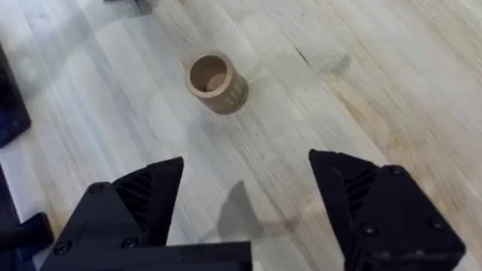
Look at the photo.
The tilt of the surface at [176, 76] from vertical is 90°.
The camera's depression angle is 73°.
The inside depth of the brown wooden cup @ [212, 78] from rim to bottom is 0.05 meters.
